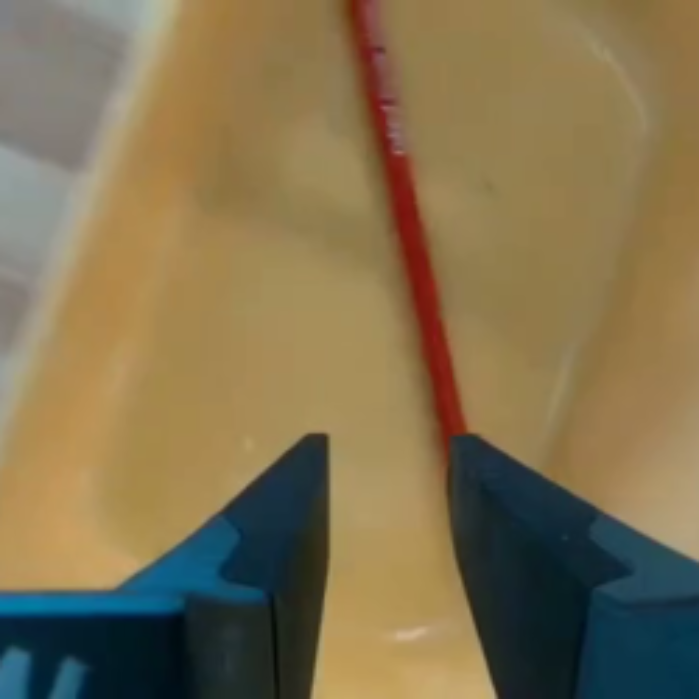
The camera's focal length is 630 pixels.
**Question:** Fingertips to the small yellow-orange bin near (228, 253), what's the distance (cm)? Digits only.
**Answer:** 7.5

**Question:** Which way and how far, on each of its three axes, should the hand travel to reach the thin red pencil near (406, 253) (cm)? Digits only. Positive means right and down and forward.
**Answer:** 0.8, -2.1, 7.2

